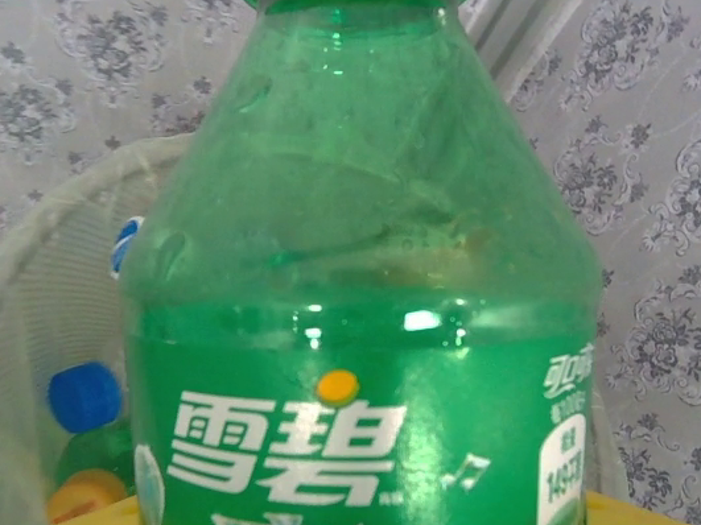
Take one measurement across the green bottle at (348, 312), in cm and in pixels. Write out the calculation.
Actual span ~ 5.9 cm
Edge pixels: (124, 312), (596, 312)
Apparent span = 596 - 124 = 472 px
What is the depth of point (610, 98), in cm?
31.5
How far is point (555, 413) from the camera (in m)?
0.061
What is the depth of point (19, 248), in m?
0.178
